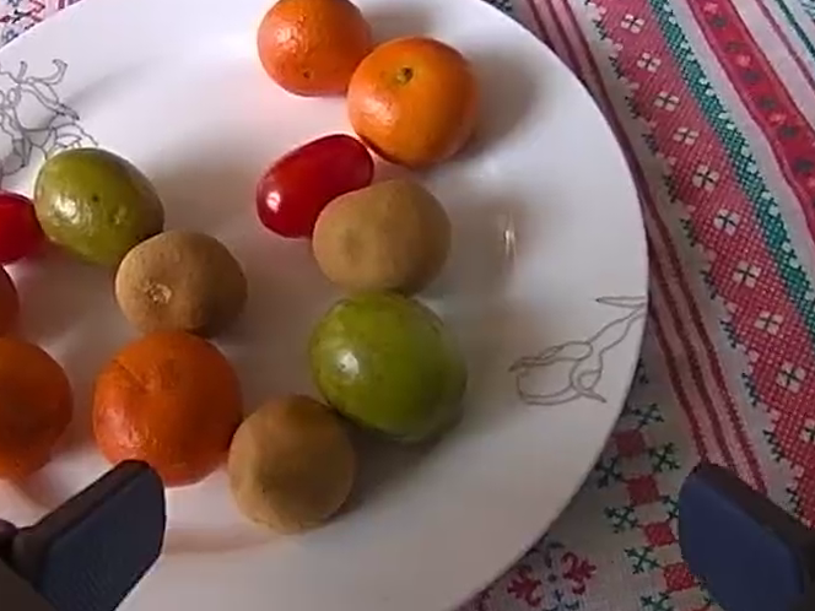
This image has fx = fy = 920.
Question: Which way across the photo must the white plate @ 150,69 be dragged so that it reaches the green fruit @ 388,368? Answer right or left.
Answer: Right.

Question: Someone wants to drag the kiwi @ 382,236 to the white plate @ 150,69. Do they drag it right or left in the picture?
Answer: Left.

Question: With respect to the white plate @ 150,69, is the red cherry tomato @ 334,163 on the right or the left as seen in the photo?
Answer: Right.

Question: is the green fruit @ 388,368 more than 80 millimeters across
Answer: No.

